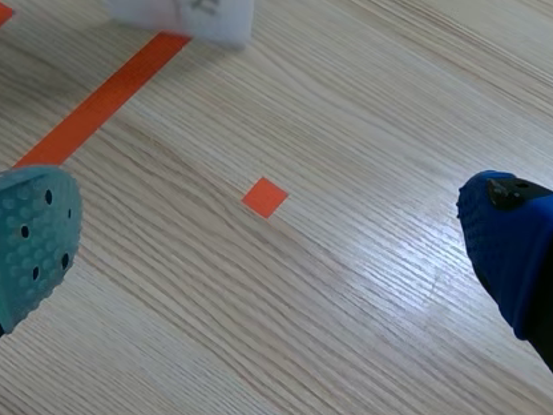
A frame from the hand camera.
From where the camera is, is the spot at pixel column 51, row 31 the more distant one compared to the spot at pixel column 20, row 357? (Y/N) Y
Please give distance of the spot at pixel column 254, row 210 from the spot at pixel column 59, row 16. 19.1 cm
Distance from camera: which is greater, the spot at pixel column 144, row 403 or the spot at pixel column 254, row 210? the spot at pixel column 254, row 210
